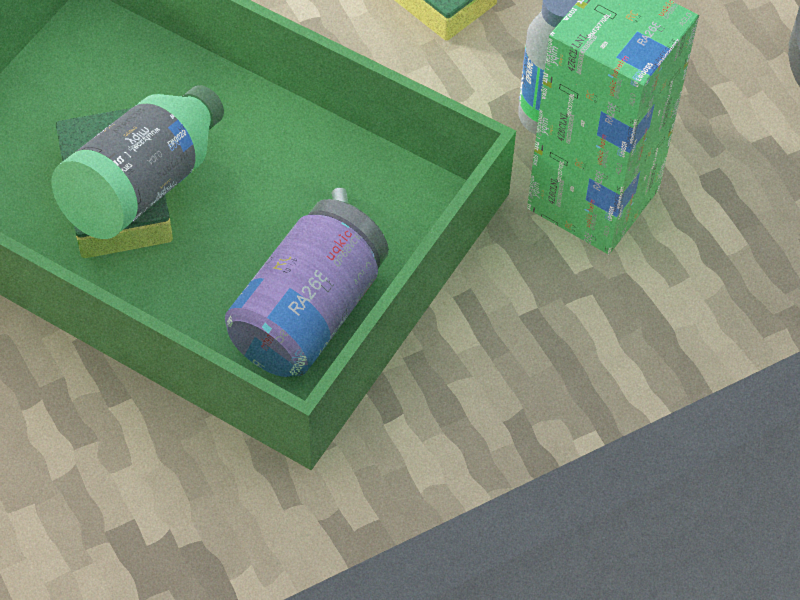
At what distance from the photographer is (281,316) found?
47.81 inches

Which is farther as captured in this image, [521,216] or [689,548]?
[521,216]

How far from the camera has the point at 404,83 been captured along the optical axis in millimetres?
1307

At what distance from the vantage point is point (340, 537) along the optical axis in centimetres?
120.6

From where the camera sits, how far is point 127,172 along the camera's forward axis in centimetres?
122.7

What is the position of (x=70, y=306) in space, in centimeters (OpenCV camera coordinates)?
(-21.7, 0.4, 124.5)

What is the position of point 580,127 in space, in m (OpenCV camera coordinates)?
(0.118, -0.113, 1.233)

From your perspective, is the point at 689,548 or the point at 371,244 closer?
the point at 689,548

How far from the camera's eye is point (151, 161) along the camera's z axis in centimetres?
124.2

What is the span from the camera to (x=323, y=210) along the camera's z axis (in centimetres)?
126.5

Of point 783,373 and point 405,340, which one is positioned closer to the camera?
point 783,373

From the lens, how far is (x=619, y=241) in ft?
4.362

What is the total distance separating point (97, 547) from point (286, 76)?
383mm

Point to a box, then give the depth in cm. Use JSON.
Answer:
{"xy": [608, 114], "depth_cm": 120.5}

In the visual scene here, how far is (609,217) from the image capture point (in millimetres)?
1289

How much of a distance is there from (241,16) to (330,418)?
1.047ft

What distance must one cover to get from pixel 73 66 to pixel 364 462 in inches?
15.44

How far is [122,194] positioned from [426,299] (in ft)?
0.717
